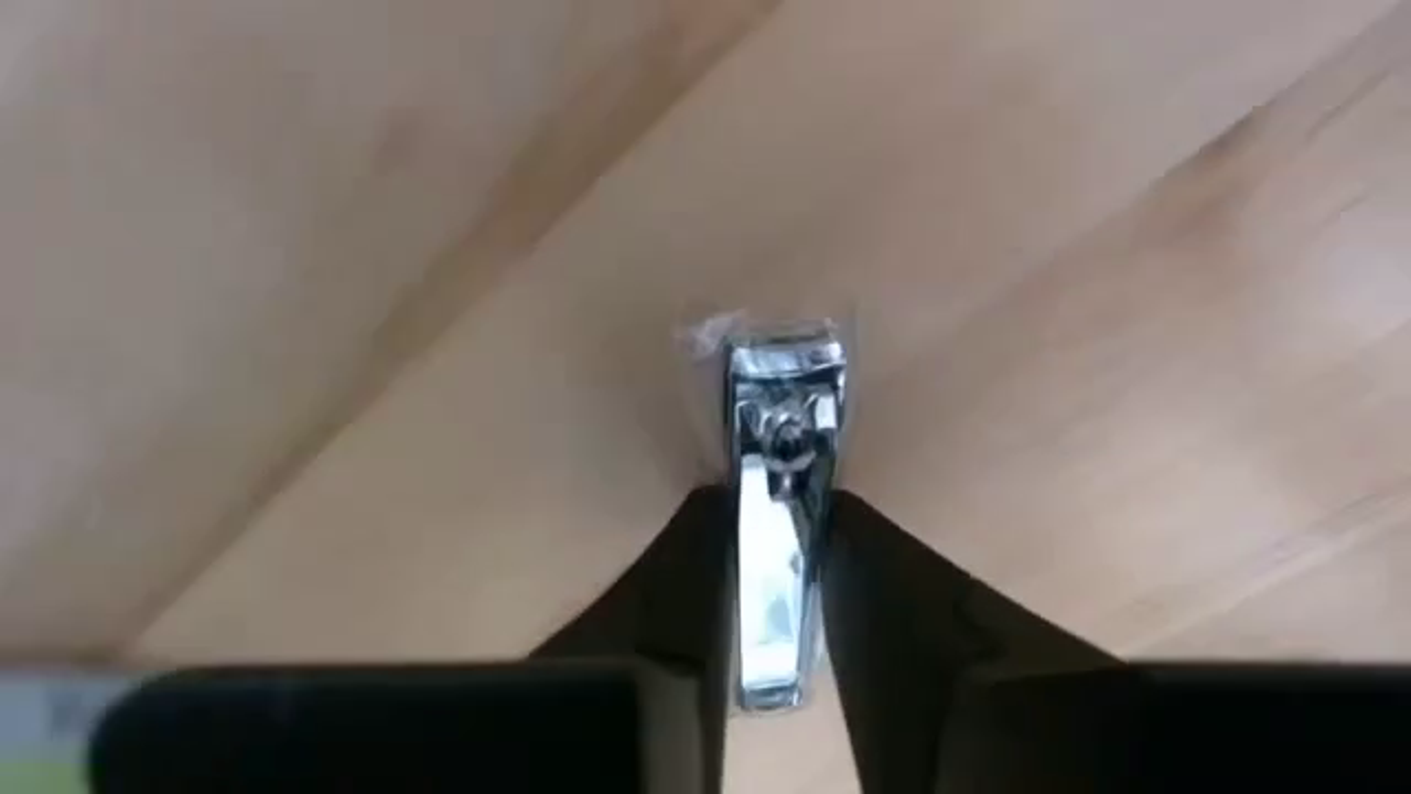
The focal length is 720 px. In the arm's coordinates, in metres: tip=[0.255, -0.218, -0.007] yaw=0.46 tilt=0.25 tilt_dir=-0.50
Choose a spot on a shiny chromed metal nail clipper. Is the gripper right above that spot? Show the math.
Shiny chromed metal nail clipper: at (777, 497)
Where the gripper would land: (777, 527)
Gap right in the image ≈ -0.001 m
Gap up in the image ≈ 0.007 m
Image right, in the arm's axes = (cos(yaw), sin(yaw)) = (cos(0.46), sin(0.46)) = (0.896, 0.444)
Image up, in the arm's axes = (-sin(yaw), cos(yaw)) = (-0.444, 0.896)
Move = gap right × image right + gap up × image up = -0.001 × (0.896, 0.444) + 0.007 × (-0.444, 0.896) = (-0.004, 0.006) m
Goal = tip + move = (0.255, -0.218) + (-0.004, 0.006) = (0.251, -0.212) m
Distance to move = √((-0.004)² + 0.006²) = 0.007 m
Lined up (within 0.02 m)? 0.007 < 0.02, so yes
